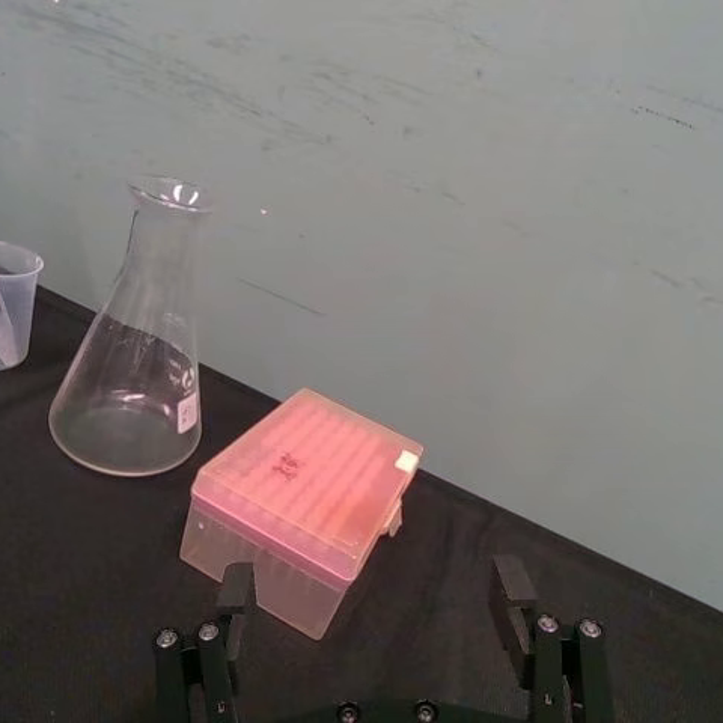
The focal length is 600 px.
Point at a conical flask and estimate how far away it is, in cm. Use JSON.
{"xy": [124, 417], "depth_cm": 30.7}
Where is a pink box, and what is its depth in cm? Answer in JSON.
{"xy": [297, 500], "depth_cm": 26.9}
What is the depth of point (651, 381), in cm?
57.2
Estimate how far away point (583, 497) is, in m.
0.632
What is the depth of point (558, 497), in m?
0.643
